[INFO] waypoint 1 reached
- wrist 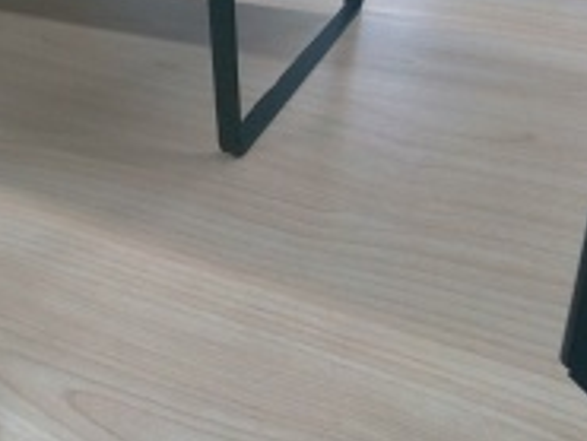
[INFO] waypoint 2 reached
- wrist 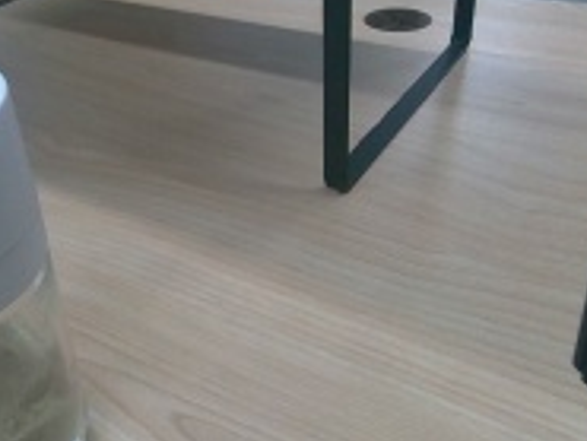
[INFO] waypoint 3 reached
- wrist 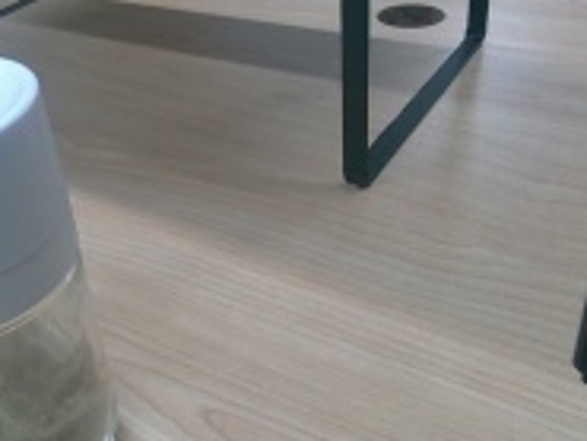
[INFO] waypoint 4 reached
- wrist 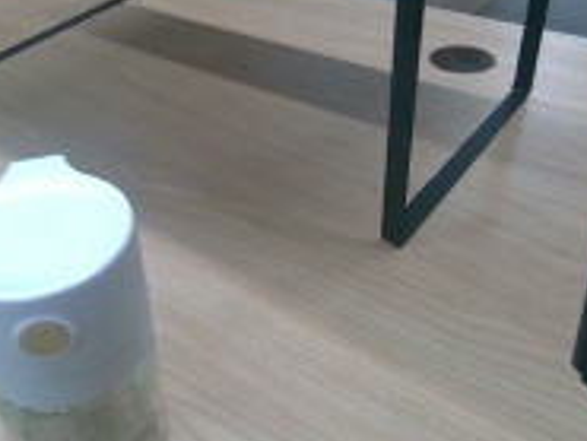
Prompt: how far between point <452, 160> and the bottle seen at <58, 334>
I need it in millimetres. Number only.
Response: 365

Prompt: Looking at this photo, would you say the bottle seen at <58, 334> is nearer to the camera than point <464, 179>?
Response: yes

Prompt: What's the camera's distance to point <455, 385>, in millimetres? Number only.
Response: 370

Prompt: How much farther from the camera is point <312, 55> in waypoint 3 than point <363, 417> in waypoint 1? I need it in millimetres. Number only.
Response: 322

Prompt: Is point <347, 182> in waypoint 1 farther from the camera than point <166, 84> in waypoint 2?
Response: no

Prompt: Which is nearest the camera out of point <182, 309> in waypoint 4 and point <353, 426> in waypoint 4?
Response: point <353, 426> in waypoint 4

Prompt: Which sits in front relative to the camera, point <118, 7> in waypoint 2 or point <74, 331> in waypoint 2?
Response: point <74, 331> in waypoint 2

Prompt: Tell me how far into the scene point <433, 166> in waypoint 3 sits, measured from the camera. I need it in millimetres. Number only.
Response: 431

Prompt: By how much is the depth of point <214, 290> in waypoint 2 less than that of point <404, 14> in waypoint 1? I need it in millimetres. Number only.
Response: 236

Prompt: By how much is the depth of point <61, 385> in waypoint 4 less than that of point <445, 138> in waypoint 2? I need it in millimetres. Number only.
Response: 235

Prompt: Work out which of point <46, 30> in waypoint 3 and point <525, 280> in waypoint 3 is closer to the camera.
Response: point <525, 280> in waypoint 3

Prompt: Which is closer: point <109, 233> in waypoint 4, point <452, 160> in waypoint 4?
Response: point <109, 233> in waypoint 4

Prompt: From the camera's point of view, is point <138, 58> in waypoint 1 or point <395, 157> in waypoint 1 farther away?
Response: point <138, 58> in waypoint 1

